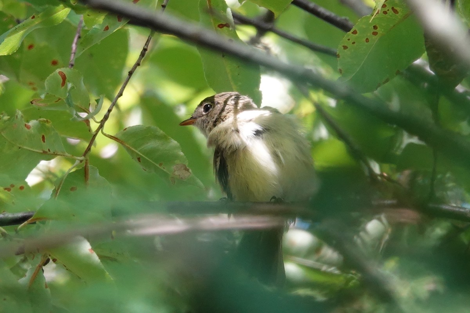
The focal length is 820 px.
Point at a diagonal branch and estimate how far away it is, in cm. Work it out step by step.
Location: (283, 35)
Endpoints: (232, 14), (335, 54)
Span in pixels = √((335 - 232)² + (54 - 14)²) = 110 px
Real span ≈ 6.4 cm
Depth = focal length × real span / span in pixels = 820 × 6.4 / 110 = 47.7 cm
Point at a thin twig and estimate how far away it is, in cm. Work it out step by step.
Location: (118, 95)
Endpoints: (83, 156), (153, 32)
Span in pixels = √((153 - 83)² + (156 - 32)²) = 142 px
Real span ≈ 5.9 cm
Depth = focal length × real span / span in pixels = 820 × 5.9 / 142 = 34.1 cm
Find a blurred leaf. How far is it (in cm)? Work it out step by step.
Location: (157, 153)
Endpoints: (124, 129), (202, 186)
Span in pixels = √((202 - 124)² + (186 - 129)²) = 97 px
Real span ≈ 4.0 cm
Depth = focal length × real span / span in pixels = 820 × 4.0 / 97 = 33.8 cm
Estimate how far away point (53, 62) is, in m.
0.428
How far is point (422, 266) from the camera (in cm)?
22.1
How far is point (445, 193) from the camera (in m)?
0.229
